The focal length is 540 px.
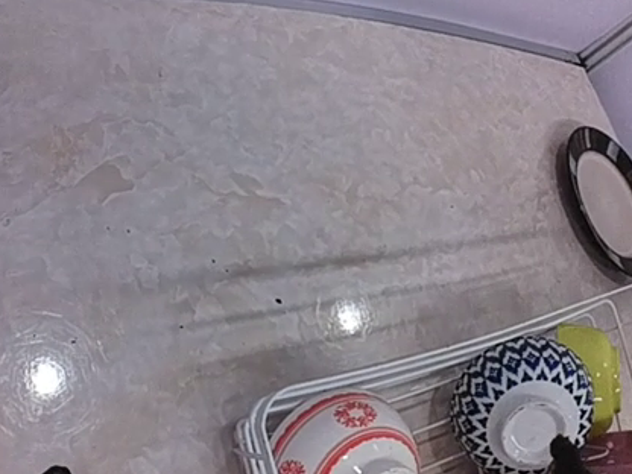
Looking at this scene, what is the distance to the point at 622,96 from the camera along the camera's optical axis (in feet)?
2.70

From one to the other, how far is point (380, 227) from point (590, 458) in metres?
0.26

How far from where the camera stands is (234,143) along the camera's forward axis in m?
0.44

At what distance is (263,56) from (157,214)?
7.73 inches

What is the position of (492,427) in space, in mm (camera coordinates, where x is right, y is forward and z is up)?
(125, 349, -134)

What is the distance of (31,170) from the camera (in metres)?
0.35

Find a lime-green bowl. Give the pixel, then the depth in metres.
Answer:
(593, 368), 0.390 metres

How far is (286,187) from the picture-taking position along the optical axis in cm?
44.3

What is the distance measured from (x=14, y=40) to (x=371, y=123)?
33.8 cm

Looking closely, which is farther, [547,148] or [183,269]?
[547,148]

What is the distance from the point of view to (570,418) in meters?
0.34

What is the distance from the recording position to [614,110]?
0.84 meters

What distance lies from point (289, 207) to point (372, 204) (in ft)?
0.28

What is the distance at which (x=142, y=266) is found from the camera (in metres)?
0.36

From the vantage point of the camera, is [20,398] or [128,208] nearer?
[20,398]

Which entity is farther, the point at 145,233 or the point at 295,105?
the point at 295,105

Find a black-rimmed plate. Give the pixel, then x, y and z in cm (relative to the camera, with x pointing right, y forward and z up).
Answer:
(611, 201), at (42.4, 69.0, 5.0)

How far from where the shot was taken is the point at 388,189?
0.49 metres

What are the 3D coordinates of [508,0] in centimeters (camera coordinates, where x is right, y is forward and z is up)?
(26.8, 66.2, 32.5)

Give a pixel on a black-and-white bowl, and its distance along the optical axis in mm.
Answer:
(521, 406), 340 mm
